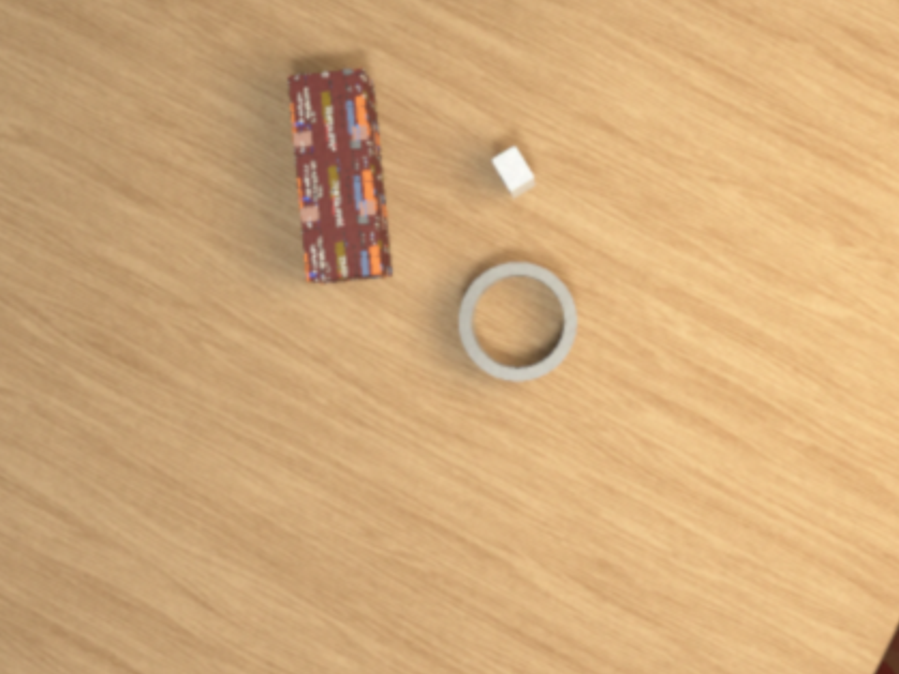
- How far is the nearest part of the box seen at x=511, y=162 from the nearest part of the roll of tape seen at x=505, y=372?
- 0.057 meters
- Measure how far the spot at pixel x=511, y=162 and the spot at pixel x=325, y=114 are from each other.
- 0.154 meters
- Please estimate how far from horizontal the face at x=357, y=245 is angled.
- 0 deg
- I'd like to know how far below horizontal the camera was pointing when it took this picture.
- 85 deg
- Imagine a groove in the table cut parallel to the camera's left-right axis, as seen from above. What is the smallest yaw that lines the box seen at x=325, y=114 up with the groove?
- 84 deg
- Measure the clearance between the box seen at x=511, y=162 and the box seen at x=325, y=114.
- 0.095 meters
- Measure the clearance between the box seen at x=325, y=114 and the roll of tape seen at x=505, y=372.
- 0.066 meters
